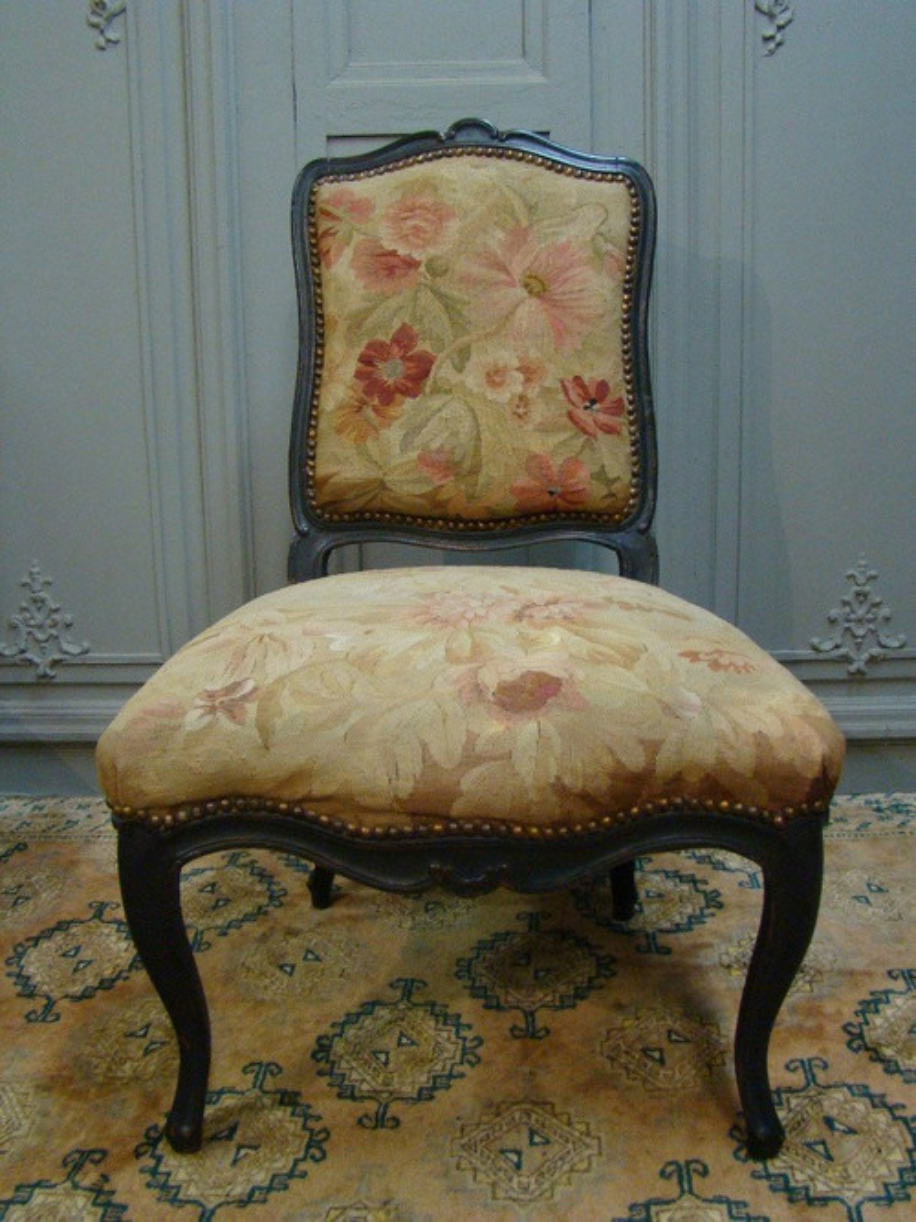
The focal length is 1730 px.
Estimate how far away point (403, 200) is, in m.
1.794
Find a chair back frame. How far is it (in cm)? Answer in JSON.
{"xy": [308, 369], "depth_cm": 181.2}
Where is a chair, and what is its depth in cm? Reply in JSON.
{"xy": [471, 654], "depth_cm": 138.0}
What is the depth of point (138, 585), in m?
2.226
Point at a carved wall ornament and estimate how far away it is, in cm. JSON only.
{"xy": [860, 623], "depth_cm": 219.2}
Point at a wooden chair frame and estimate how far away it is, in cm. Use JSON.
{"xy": [473, 845], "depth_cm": 134.1}
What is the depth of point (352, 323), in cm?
178.9
